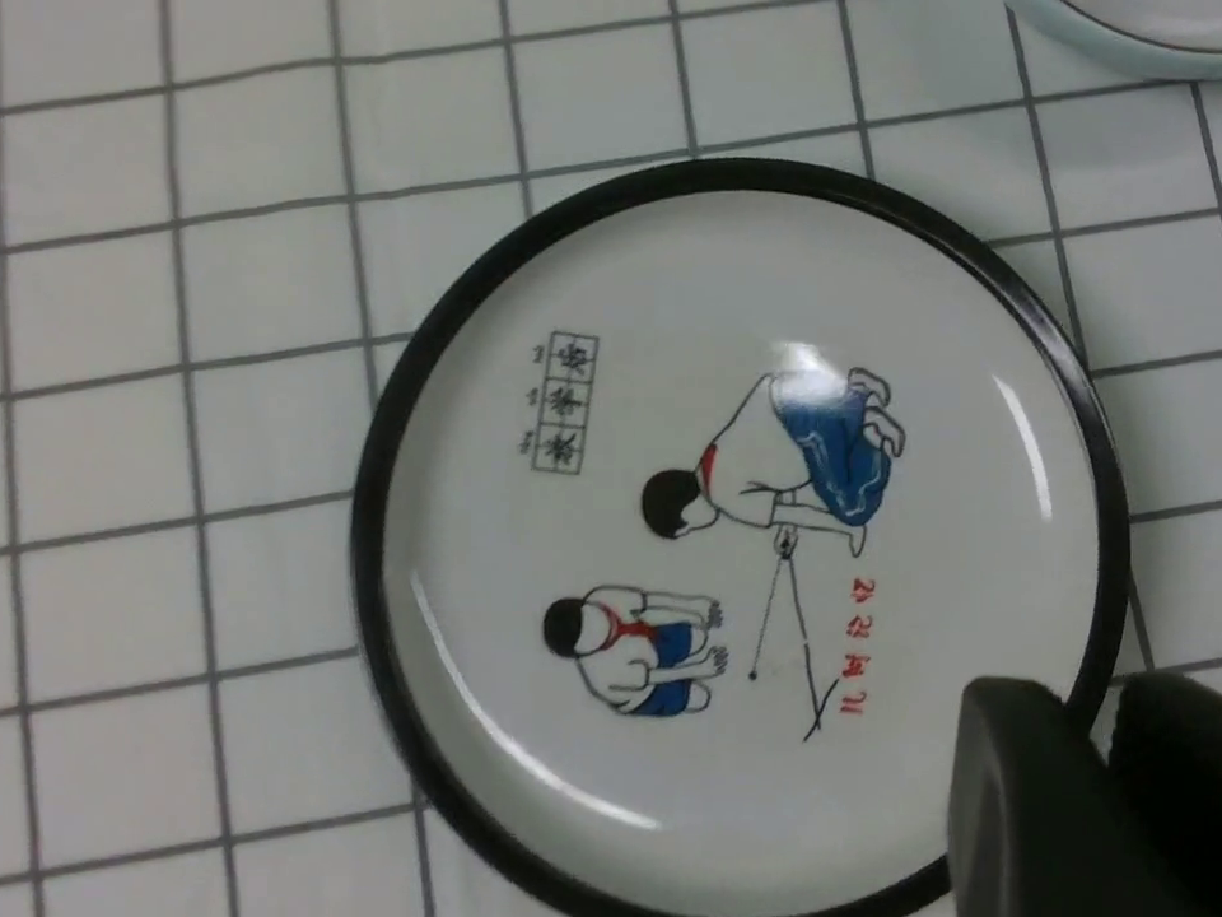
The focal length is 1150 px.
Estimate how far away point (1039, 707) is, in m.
0.105
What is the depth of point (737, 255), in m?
0.317
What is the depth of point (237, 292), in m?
0.325
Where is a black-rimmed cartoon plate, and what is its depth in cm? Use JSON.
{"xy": [736, 534], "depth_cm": 30.9}
